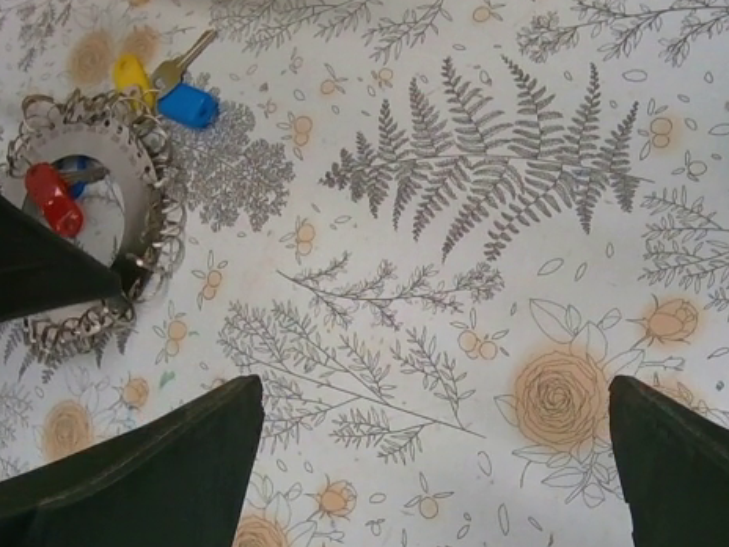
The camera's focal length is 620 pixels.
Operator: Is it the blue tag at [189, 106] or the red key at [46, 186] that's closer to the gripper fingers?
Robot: The answer is the blue tag.
